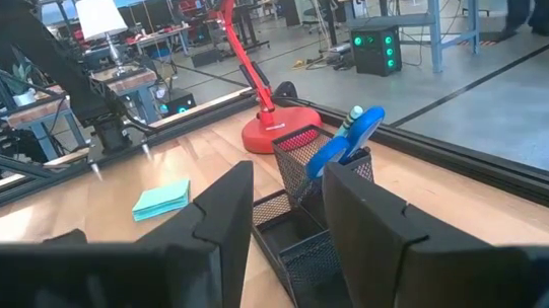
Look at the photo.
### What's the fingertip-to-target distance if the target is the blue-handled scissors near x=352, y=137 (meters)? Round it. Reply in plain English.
The distance separating the blue-handled scissors near x=352, y=137 from the fingertips is 0.14 m.

